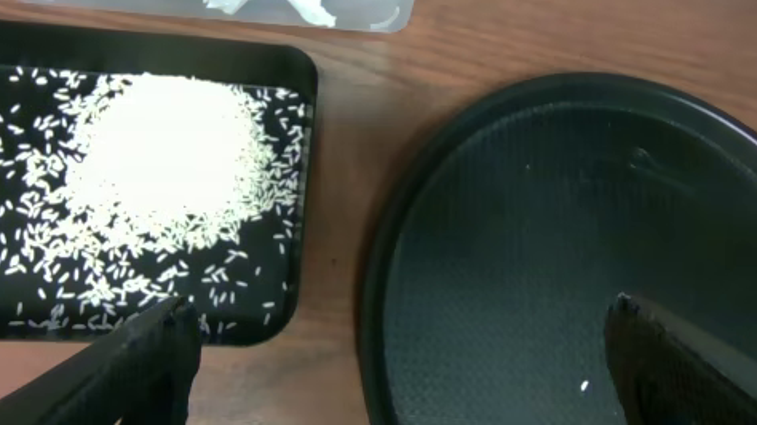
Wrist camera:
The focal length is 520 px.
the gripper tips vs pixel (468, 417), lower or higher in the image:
higher
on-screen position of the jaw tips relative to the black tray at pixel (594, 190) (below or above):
below
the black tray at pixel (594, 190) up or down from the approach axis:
down
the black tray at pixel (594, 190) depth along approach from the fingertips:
0.247 m
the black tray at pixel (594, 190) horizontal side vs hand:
right
